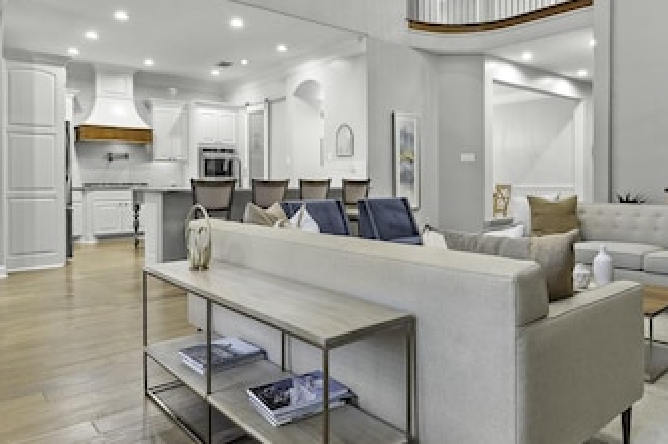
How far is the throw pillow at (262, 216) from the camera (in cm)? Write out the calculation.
Endpoints: (243, 217), (287, 217)
Actual size ≈ 28.1 cm
Apparent size = 287 − 243 = 44 px
Focal length ≈ 530 px
Distance from the camera = focal length × actual size / apparent size = 530 × 28.1 / 44 = 338.5 cm
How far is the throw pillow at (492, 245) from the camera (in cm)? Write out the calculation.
Endpoints: (442, 237), (530, 248)
Actual size ≈ 30.1 cm
Apparent size = √((530 − 442)² + (248 − 237)²) = 89 px
Distance from the camera = focal length × actual size / apparent size = 530 × 30.1 / 89 = 179.2 cm
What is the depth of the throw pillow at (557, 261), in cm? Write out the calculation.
Endpoints: (553, 233), (553, 301)
Actual size ≈ 22.2 cm
Apparent size = 301 − 233 = 68 px
Distance from the camera = focal length × actual size / apparent size = 530 × 22.2 / 68 = 173.0 cm
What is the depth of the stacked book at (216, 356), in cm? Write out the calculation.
Endpoints: (184, 364), (256, 345)
Actual size ≈ 32.1 cm
Apparent size = √((256 − 184)² + (364 − 345)²) = 74 px
Distance from the camera = focal length × actual size / apparent size = 530 × 32.1 / 74 = 229.9 cm
